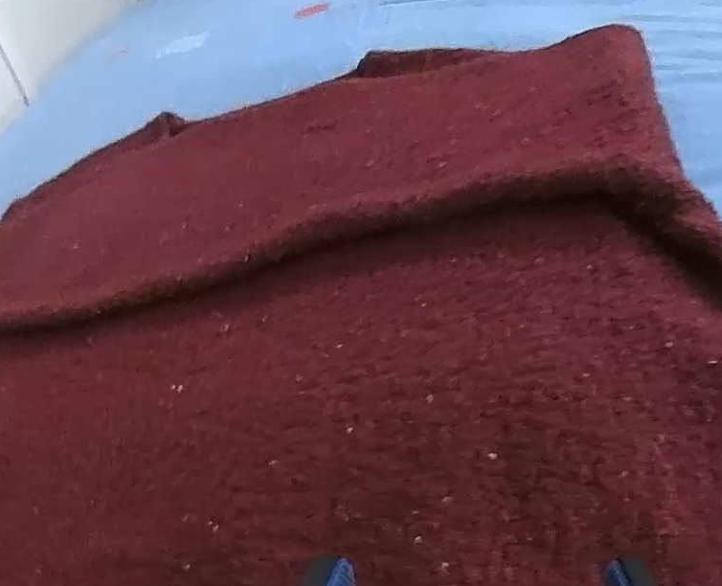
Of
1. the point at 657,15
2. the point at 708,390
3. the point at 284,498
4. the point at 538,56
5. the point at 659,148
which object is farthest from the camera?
the point at 657,15

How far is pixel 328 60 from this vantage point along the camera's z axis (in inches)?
17.94

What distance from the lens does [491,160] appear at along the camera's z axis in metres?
0.237

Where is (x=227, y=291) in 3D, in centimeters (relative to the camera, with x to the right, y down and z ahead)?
(-5.7, -0.2, 25.1)

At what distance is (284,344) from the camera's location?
217mm

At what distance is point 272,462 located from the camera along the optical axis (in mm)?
181

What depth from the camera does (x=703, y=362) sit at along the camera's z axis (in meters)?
0.149

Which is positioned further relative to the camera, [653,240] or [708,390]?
[653,240]

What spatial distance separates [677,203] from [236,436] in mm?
177

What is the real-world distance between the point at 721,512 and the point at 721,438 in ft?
0.072

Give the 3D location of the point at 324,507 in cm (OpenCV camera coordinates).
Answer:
(-1.2, 6.1, 16.5)

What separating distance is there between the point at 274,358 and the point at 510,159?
0.396ft

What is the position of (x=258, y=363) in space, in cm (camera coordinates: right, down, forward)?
(-3.8, 2.4, 21.4)

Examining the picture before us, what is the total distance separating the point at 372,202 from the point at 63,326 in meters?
0.167

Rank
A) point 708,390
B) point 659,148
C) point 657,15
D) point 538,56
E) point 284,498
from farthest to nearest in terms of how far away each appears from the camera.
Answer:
point 657,15, point 538,56, point 659,148, point 284,498, point 708,390

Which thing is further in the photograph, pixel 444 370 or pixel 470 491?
pixel 444 370

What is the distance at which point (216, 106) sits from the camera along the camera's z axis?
1.494ft

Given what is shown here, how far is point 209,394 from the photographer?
0.211 metres

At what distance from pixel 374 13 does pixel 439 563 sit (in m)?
0.518

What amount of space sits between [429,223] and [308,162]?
0.081m

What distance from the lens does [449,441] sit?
164 mm

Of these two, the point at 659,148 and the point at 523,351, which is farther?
the point at 659,148

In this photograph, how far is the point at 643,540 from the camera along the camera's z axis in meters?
0.126
